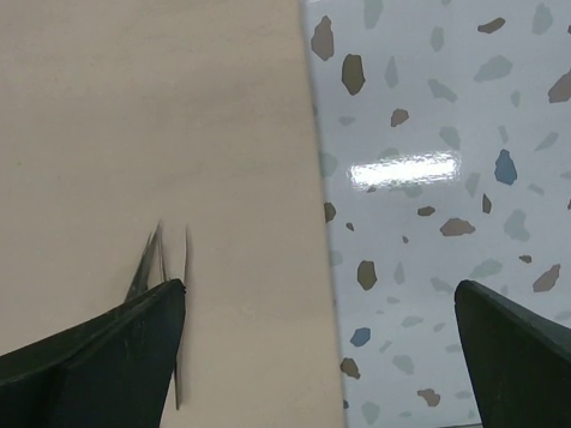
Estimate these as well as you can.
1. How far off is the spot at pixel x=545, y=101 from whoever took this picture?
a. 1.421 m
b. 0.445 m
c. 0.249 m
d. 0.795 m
c. 0.249 m
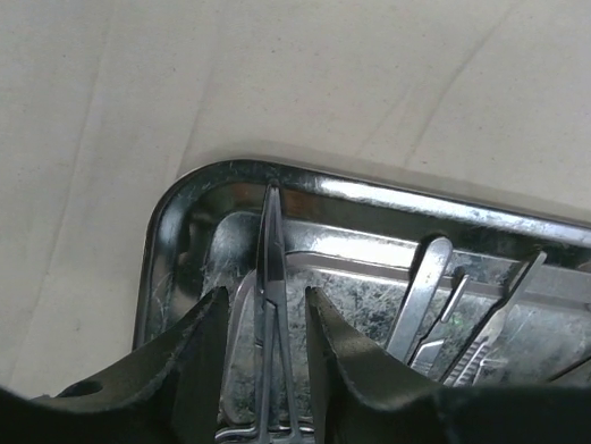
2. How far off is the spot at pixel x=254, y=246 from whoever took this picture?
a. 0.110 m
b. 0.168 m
b. 0.168 m
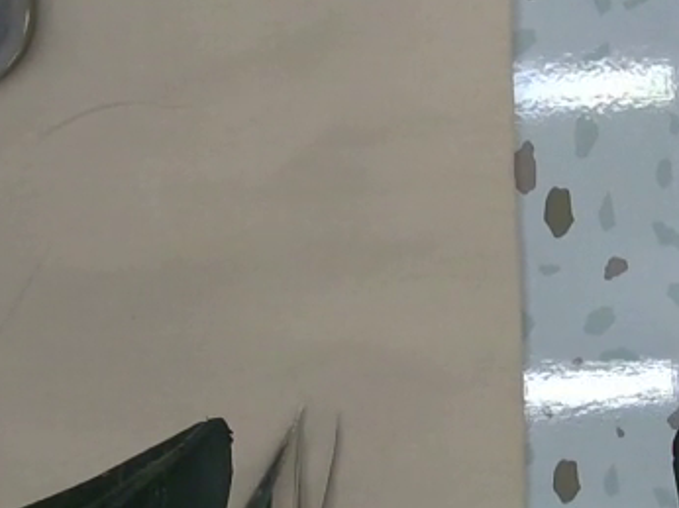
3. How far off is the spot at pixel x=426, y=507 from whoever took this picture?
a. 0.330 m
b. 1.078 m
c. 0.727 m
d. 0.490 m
a. 0.330 m
